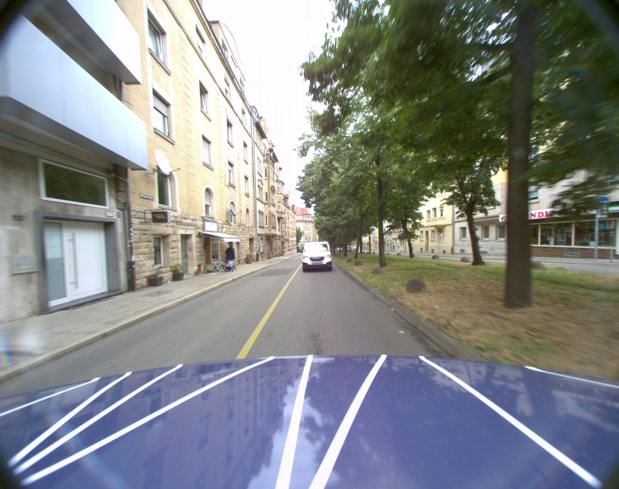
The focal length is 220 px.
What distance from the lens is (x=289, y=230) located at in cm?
5110

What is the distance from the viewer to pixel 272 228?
1127 inches

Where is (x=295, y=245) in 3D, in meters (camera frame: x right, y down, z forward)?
(-4.26, -0.31, 60.94)

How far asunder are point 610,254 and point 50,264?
24.2 meters

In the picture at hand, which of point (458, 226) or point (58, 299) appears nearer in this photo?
point (58, 299)

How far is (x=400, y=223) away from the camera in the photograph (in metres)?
16.6

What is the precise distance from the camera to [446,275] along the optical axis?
330 inches

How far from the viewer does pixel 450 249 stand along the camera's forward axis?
97.2 ft

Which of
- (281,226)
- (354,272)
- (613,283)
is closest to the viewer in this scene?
(613,283)

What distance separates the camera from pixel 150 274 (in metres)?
8.77

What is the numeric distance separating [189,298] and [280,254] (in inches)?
1181

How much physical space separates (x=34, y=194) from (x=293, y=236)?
172 feet

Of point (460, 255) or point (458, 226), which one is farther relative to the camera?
point (458, 226)

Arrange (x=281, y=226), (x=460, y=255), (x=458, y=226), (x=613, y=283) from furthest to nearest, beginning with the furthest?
(x=281, y=226) > (x=458, y=226) > (x=460, y=255) > (x=613, y=283)

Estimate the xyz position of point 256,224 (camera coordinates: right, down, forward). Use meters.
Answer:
(-6.06, -2.56, 24.35)

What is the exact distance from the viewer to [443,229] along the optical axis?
103 ft

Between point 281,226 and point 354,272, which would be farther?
point 281,226

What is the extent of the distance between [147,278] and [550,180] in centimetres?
1122

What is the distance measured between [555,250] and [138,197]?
87.2ft

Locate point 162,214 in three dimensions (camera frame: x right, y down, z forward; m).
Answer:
(-5.66, -1.26, 8.31)

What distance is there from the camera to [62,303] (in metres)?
5.91

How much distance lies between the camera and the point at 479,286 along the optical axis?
6.47 m

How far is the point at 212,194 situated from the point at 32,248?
10.0 m
